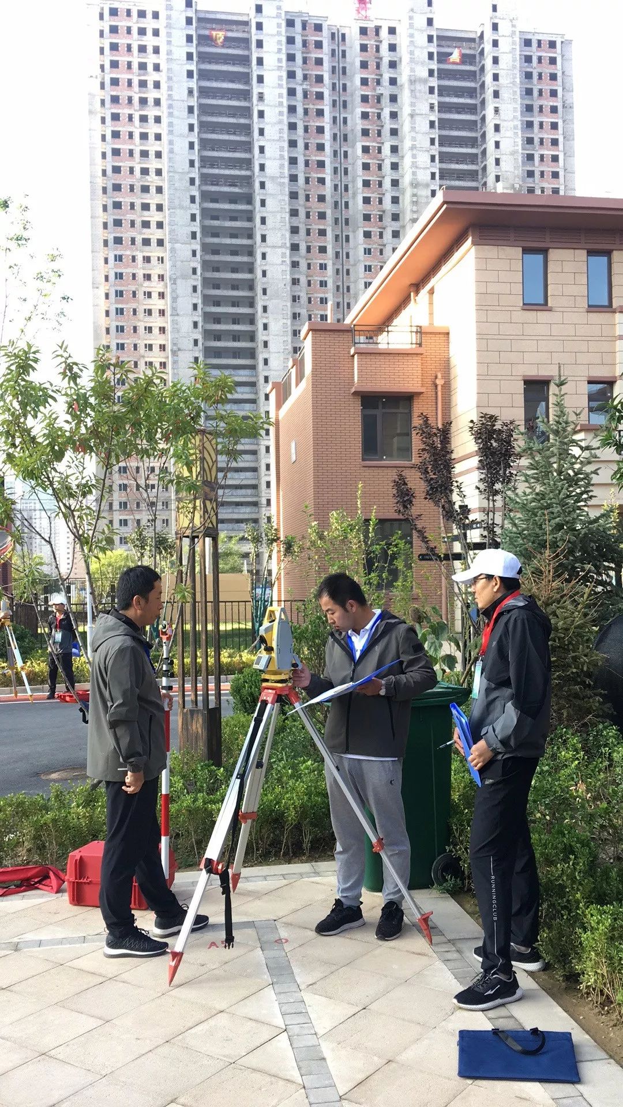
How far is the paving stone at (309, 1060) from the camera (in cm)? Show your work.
Endpoints: (304, 1046), (311, 1074)
Actual size: about 11.6 cm
Apparent size = sqrt((311 - 304)^2 + (1074 - 1046)^2) = 29 px
Focal length: about 910 px
Distance = focal length * actual size / apparent size = 910 * 11.6 / 29 = 364.0 cm
